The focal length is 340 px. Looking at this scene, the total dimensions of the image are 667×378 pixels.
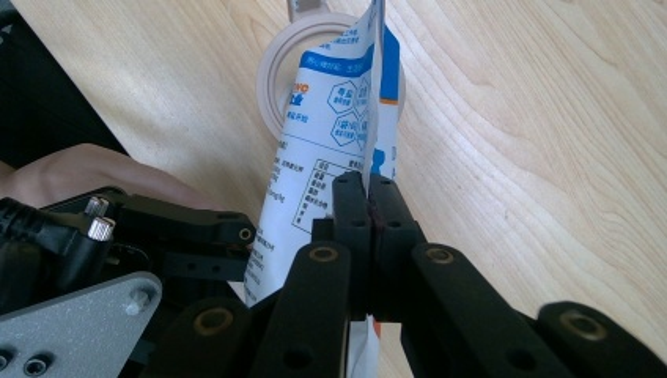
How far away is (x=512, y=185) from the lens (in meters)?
0.281

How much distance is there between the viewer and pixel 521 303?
28.6 centimetres

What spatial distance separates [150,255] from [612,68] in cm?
35.9

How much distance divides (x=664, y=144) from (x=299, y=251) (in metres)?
0.359

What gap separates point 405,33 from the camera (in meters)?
0.272

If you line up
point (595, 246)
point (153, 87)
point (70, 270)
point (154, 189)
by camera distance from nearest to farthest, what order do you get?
1. point (70, 270)
2. point (154, 189)
3. point (153, 87)
4. point (595, 246)

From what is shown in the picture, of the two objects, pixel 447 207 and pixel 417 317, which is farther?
pixel 447 207

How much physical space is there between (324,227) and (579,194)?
0.283m

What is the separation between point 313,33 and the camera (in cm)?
17.9

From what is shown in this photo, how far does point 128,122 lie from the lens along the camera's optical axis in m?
0.265

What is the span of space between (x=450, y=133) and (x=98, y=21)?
28.9 cm

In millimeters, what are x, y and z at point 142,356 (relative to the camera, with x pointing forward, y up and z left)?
(134, -66, 75)

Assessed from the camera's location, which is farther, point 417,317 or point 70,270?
point 70,270

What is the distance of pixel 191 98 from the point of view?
26.7 centimetres

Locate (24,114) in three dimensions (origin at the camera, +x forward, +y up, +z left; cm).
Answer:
(30.8, 6.8, 28.0)

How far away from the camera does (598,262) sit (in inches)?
11.32

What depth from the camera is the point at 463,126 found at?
277 millimetres

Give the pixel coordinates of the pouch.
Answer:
(327,142)
